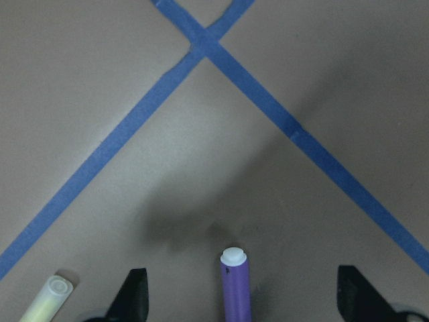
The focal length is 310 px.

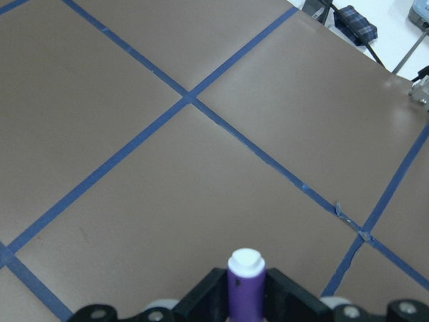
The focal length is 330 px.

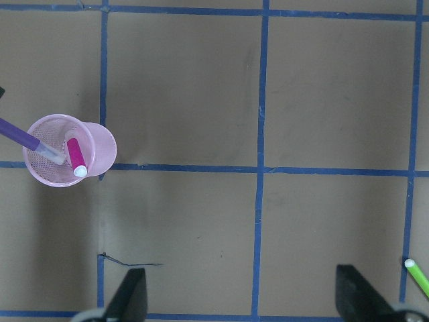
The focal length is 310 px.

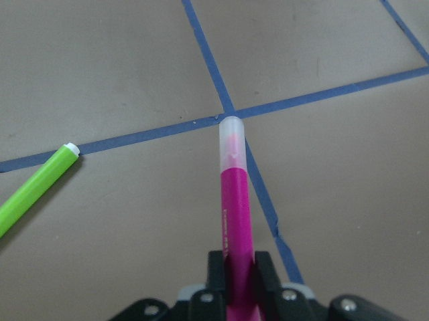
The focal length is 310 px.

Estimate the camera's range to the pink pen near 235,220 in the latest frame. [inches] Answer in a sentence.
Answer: The pink pen near 235,220 in the latest frame appears at a camera distance of 6.1 in.
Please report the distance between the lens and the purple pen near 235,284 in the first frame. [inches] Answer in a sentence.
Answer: The purple pen near 235,284 in the first frame has a depth from the camera of 7.0 in.
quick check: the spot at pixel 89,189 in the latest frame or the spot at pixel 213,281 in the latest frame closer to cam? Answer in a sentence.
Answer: Comparing the spot at pixel 89,189 in the latest frame with the spot at pixel 213,281 in the latest frame, the nearer to the camera is the spot at pixel 213,281 in the latest frame.
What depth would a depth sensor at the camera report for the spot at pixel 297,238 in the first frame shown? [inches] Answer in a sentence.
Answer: The range from the camera to the spot at pixel 297,238 in the first frame shown is 7.3 in.
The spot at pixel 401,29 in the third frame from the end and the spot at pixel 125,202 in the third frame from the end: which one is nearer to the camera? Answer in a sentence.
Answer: In the depth comparison of the spot at pixel 401,29 in the third frame from the end and the spot at pixel 125,202 in the third frame from the end, the closer one is the spot at pixel 125,202 in the third frame from the end.
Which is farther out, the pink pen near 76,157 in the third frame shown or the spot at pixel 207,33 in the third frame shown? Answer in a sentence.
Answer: Measured from the camera, the farther of the pink pen near 76,157 in the third frame shown and the spot at pixel 207,33 in the third frame shown is the spot at pixel 207,33 in the third frame shown.
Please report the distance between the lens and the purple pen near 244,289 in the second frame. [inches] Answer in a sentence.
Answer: The camera sees the purple pen near 244,289 in the second frame at a depth of 5.3 in.
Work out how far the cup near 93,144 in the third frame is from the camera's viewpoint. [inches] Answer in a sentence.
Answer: The cup near 93,144 in the third frame is at a depth of 15.2 in.
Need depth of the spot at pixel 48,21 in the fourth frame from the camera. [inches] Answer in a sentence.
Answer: The depth of the spot at pixel 48,21 in the fourth frame is 12.7 in.
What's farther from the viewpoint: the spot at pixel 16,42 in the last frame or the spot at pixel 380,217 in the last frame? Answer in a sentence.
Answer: For the spot at pixel 16,42 in the last frame versus the spot at pixel 380,217 in the last frame, the deeper object is the spot at pixel 16,42 in the last frame.
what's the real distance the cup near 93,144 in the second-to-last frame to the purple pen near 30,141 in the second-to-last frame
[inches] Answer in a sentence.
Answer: As the crow flies, the cup near 93,144 in the second-to-last frame to the purple pen near 30,141 in the second-to-last frame is 2.7 in.
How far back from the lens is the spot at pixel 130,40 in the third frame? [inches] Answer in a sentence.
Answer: The distance between the camera and the spot at pixel 130,40 in the third frame comes out to 18.7 in.
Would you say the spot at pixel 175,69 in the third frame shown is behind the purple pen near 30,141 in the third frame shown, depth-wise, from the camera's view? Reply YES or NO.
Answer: YES
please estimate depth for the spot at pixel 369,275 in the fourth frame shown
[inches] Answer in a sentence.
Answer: The distance between the lens and the spot at pixel 369,275 in the fourth frame shown is 9.4 in.
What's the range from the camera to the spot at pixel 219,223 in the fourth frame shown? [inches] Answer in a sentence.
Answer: The depth of the spot at pixel 219,223 in the fourth frame shown is 9.7 in.
